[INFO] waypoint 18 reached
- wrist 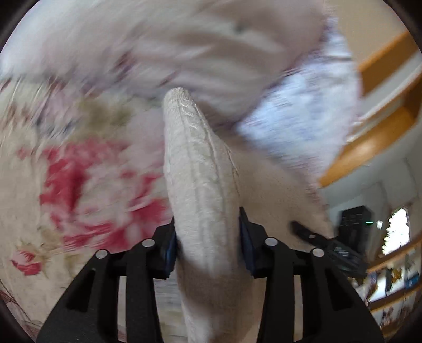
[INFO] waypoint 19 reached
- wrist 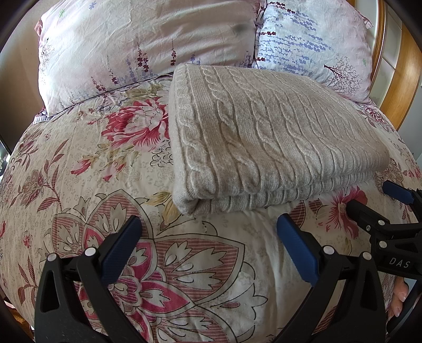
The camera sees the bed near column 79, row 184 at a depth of 0.13 m.
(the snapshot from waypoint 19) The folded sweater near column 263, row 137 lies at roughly 0.11 m from the camera.
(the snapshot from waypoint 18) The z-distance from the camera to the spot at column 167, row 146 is 0.13 m.
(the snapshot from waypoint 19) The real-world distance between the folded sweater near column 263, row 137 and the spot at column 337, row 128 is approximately 0.09 m.
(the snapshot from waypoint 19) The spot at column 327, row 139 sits 0.11 m from the camera.
